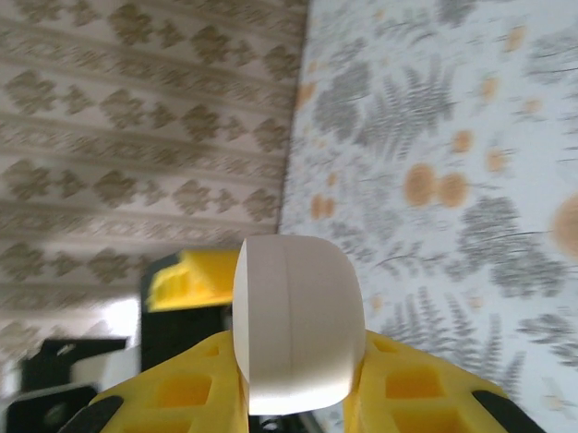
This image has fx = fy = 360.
Judging by eye, the point at (440, 389) is 64 mm from the camera.
Along the camera's viewing axis, the point at (541, 40) is 234 mm out.
The z-distance from the camera to the point at (426, 42) is 340 mm.
